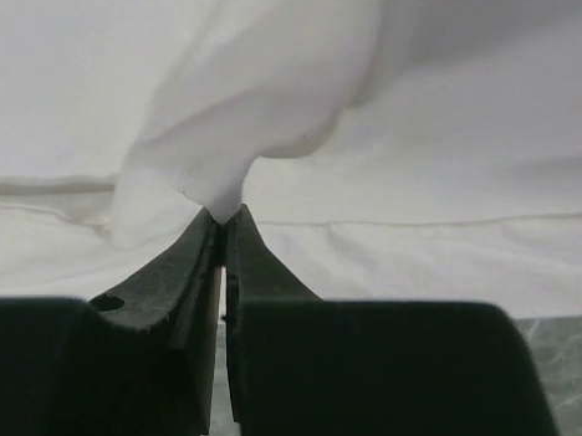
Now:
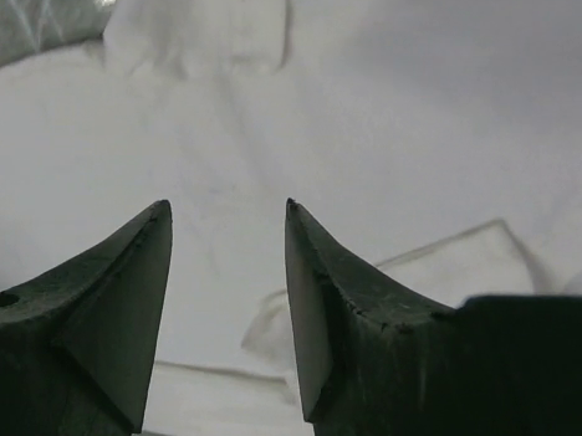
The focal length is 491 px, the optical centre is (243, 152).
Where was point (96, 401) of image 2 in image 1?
on the gripper
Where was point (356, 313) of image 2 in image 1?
on the gripper
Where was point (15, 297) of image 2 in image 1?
on the gripper
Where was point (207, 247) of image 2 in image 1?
hidden
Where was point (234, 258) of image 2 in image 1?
hidden
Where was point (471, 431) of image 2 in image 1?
on the gripper
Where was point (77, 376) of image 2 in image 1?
on the gripper
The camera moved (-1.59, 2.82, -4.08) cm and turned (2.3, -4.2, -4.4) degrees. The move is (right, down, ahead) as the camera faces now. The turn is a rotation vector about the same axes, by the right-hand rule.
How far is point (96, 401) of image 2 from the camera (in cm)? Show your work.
In image 1: it moves with the camera, so can't triangulate
Depth ≈ 7.7 cm
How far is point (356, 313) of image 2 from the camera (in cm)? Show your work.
In image 1: it moves with the camera, so can't triangulate
Depth ≈ 6.8 cm
